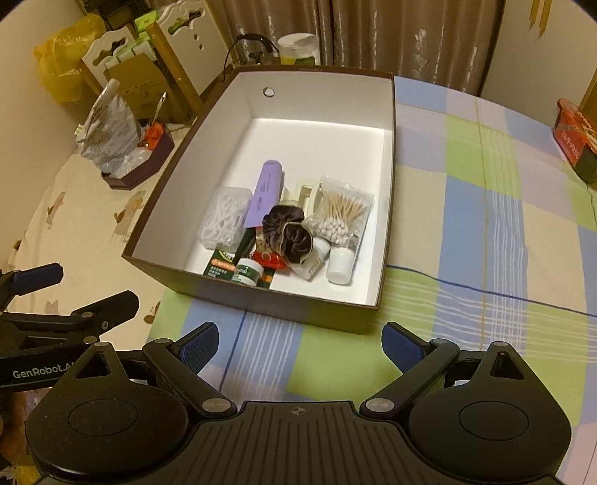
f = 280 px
(1) what's the camera-frame offset from the small white bottle located at (x=340, y=265) to the dark velvet scrunchie located at (x=287, y=235) (left/right, up/down, forward/back)?
(A) 5.7 centimeters left, 3.1 centimeters up and 2.4 centimeters back (B) 5.7 centimeters left, 3.1 centimeters down and 2.4 centimeters back (C) 5.7 centimeters right, 3.1 centimeters down and 2.4 centimeters back (D) 5.7 centimeters right, 3.1 centimeters up and 2.4 centimeters back
Solution: (A)
(2) To bring the small white bottle to the green-lidded jar, should the robot move it toward the left or the right side of the image?
(A) left (B) right
Solution: (A)
(3) In relation to the dark velvet scrunchie, is the checked cloth located at (x=485, y=231) right or left in the image?
(A) left (B) right
Solution: (B)
(4) When the purple tube is moved to the checked cloth located at (x=485, y=231), does it go right or left in the photo?
(A) right (B) left
Solution: (A)
(5) Is the small white bottle more than 4.8 centimeters in width?
(A) Yes (B) No
Solution: (B)
